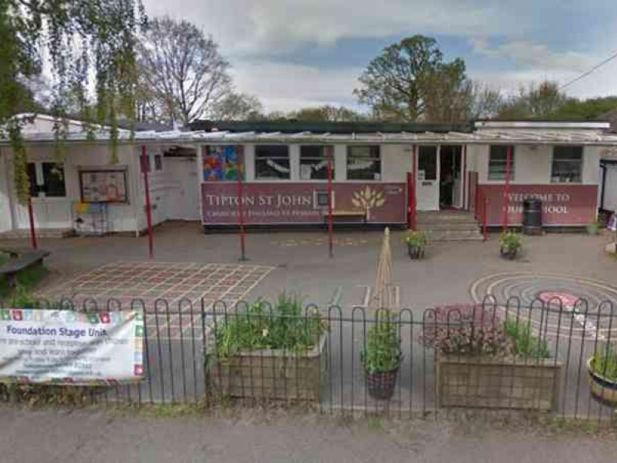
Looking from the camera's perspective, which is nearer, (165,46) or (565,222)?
(565,222)

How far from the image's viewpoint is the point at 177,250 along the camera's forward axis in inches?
418

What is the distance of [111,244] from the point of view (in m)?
11.3

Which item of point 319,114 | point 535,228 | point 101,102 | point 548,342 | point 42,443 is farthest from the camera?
point 319,114

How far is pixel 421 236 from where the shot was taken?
31.1ft

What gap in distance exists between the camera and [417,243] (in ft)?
30.8

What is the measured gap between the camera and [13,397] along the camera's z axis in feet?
12.8

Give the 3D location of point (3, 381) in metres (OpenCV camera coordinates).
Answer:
(-2.75, 1.35, 3.83)

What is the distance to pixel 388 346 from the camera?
3857mm

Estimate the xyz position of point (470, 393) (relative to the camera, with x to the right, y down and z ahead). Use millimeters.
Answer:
(1355, 1354, 3692)

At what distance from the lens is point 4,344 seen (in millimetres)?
3764

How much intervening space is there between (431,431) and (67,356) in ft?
10.3

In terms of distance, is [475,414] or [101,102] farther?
[101,102]

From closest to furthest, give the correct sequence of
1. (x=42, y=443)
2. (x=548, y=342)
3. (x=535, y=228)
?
1. (x=42, y=443)
2. (x=548, y=342)
3. (x=535, y=228)

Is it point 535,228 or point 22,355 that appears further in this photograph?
point 535,228

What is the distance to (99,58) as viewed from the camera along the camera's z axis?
651 centimetres

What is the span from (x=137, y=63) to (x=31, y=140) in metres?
3.96

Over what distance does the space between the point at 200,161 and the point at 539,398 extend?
35.9ft

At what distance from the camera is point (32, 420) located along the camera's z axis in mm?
3637

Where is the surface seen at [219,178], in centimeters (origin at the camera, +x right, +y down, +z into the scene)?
(-265, -158, 1282)

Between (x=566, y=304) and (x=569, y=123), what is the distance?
9.08 meters

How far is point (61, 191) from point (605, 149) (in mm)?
18554

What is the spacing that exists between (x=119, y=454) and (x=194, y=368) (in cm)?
130
